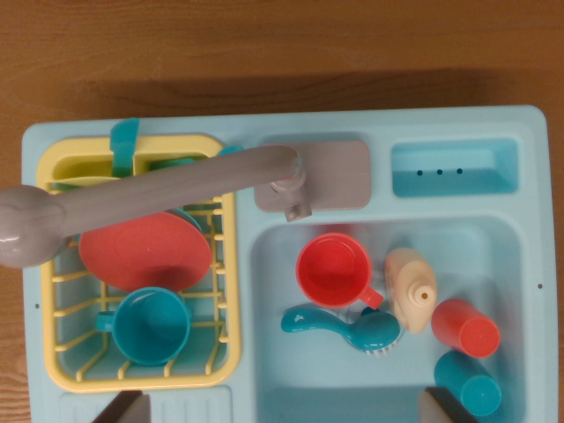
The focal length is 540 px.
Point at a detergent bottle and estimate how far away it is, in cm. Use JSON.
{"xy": [411, 288], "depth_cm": 37.0}
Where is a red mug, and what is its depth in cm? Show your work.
Location: (334, 270)
Endpoints: (296, 269), (371, 271)
Span in pixels = √((371 - 296)² + (271 - 269)²) = 75 px
Physical span ≈ 5.8 cm
Distance = focal length · physical span / span in pixels = 540 · 5.8 / 75 = 41.8 cm
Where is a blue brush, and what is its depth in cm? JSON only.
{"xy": [345, 326], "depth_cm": 44.1}
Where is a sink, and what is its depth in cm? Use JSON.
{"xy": [273, 264], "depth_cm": 45.4}
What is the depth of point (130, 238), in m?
0.419
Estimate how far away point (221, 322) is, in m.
0.448
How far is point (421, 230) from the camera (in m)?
0.457
